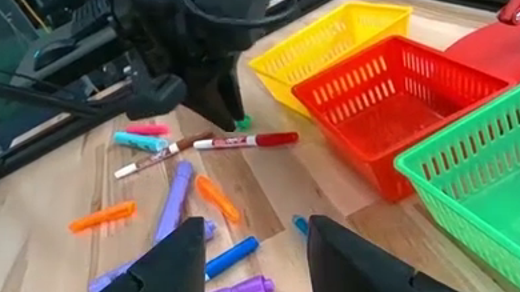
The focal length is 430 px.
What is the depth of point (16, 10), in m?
2.69
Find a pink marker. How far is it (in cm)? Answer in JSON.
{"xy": [148, 130], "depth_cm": 61.9}
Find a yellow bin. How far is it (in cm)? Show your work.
Pixel: (362, 23)
Endpoints: (272, 95), (380, 4)
Size in pixels = √((380 − 272)² + (95 − 4)²) = 141 px
True size ≈ 15.6 cm
Depth = focal length × true size / size in pixels = 430 × 15.6 / 141 = 47.6 cm
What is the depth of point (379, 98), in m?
0.42
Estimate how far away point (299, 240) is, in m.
0.33
